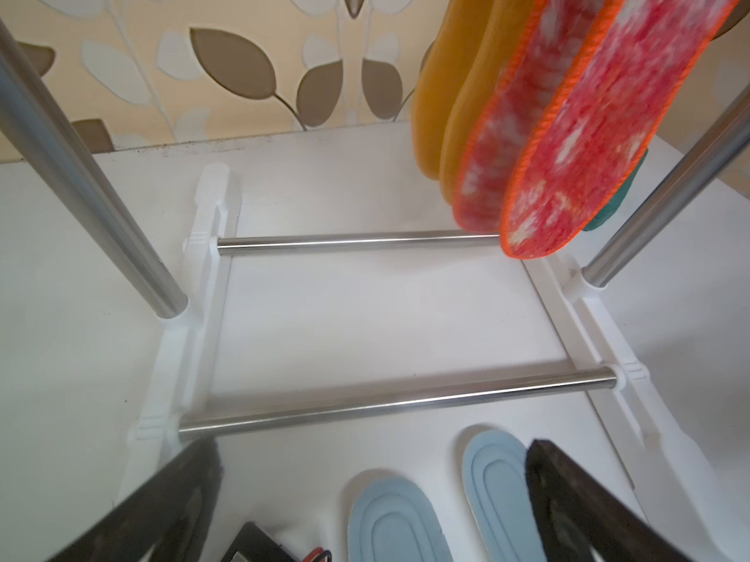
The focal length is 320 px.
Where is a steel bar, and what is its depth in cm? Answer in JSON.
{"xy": [477, 392], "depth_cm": 25.9}
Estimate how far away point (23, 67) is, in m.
0.13
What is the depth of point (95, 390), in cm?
25.6
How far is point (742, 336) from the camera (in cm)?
34.6
